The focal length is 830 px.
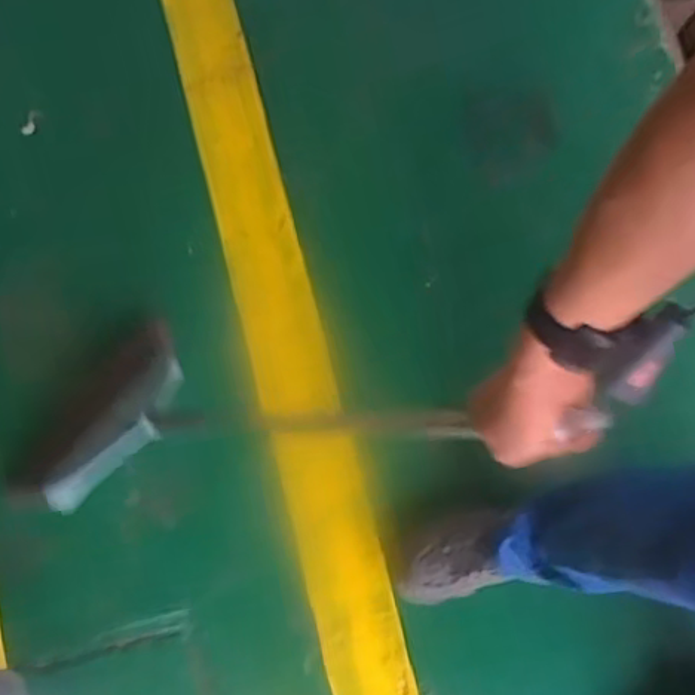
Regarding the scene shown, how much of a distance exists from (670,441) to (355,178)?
2.239 ft

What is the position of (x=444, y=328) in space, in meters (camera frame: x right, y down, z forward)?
(0.166, -0.028, 1.446)

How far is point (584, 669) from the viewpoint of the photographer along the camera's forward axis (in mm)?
1163

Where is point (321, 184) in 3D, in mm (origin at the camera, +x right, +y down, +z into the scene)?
(-47, -277, 1457)

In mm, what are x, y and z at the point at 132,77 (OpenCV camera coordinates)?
(-432, -535, 1684)

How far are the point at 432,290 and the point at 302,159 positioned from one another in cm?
32.4

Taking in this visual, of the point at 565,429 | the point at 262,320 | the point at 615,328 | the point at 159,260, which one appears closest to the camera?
the point at 615,328

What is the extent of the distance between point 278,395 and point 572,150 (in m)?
0.675

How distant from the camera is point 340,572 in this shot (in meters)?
1.210

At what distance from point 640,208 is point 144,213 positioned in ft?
3.874

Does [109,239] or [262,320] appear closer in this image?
[262,320]

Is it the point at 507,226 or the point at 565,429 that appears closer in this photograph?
the point at 565,429

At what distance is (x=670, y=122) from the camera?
0.436 m

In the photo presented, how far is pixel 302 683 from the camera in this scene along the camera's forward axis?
3.861 ft

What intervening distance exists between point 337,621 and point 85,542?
1.253 ft

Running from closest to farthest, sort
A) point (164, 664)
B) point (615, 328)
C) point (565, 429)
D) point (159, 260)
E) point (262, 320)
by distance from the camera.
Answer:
point (615, 328), point (565, 429), point (164, 664), point (262, 320), point (159, 260)

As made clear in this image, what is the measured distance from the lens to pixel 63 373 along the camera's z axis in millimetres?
1275

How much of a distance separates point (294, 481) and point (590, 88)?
876 millimetres

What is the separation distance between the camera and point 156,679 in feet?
3.705

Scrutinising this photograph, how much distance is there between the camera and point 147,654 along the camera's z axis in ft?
3.737

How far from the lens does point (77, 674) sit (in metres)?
1.098

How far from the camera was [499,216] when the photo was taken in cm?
147.4

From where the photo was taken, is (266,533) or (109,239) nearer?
(266,533)
